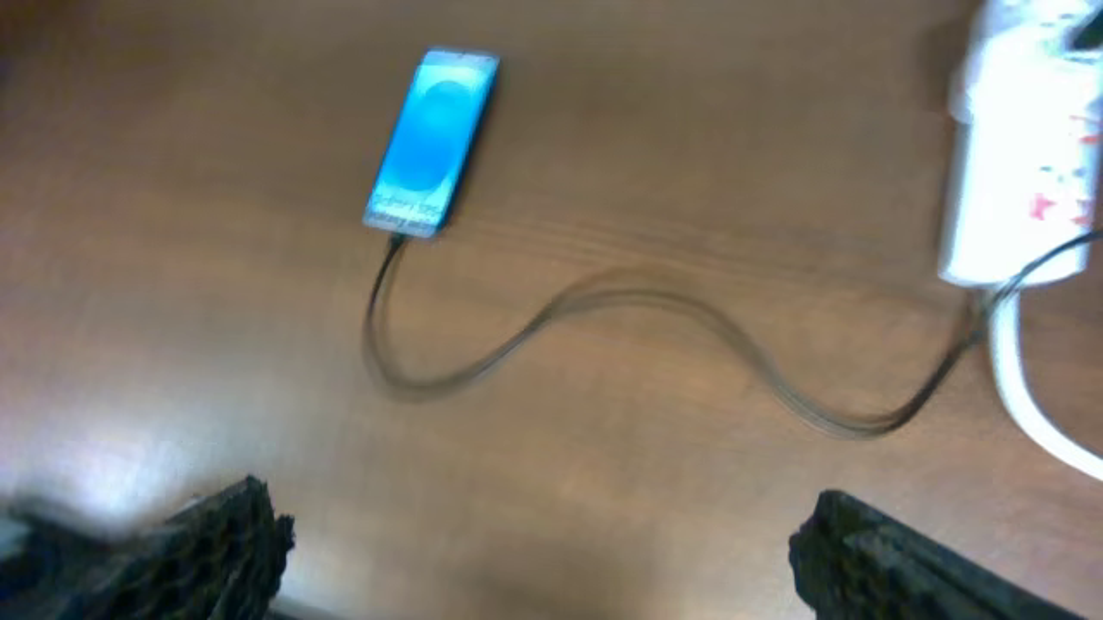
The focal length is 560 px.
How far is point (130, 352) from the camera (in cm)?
52.7
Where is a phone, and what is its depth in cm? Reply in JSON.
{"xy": [411, 197], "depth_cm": 48.2}
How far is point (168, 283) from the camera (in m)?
0.535
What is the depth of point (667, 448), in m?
0.394
